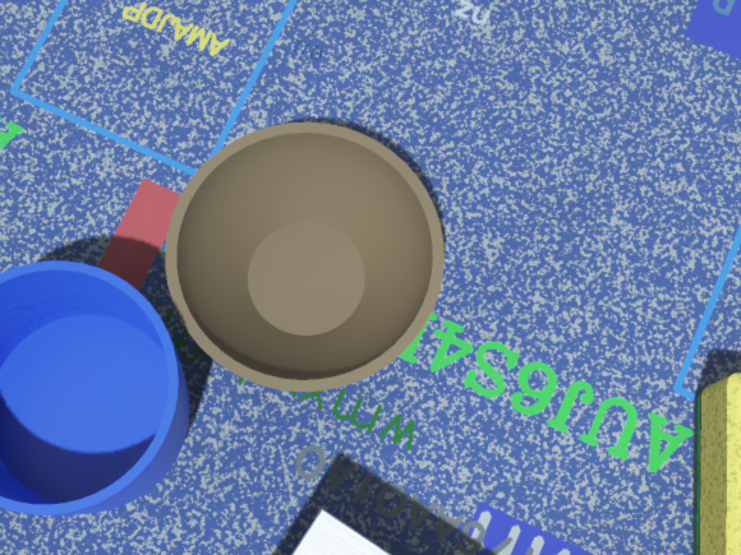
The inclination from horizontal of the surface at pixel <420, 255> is 64 deg.
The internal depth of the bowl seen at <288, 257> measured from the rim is 29 mm.
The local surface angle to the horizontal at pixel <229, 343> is 63 deg.
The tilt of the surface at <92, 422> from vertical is 90 deg.
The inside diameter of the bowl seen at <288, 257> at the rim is 74 mm.
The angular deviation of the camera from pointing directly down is 14 deg.
